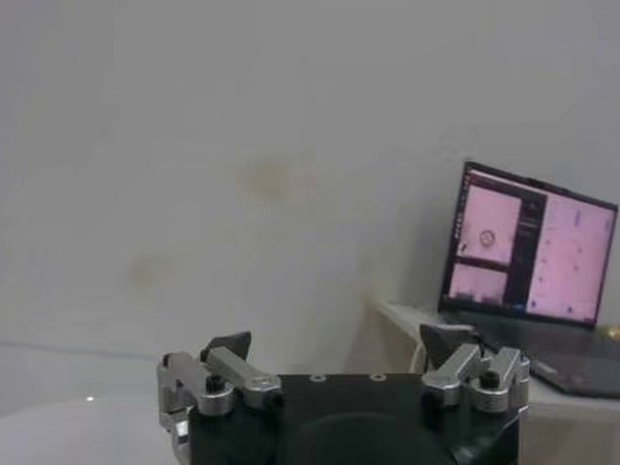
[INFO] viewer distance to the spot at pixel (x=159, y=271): 25.5 inches
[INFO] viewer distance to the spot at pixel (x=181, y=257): 25.7 inches
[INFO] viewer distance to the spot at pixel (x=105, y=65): 23.4 inches
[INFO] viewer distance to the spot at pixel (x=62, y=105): 23.1 inches
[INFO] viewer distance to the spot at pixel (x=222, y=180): 25.8 inches
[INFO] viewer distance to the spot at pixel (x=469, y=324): 23.7 inches
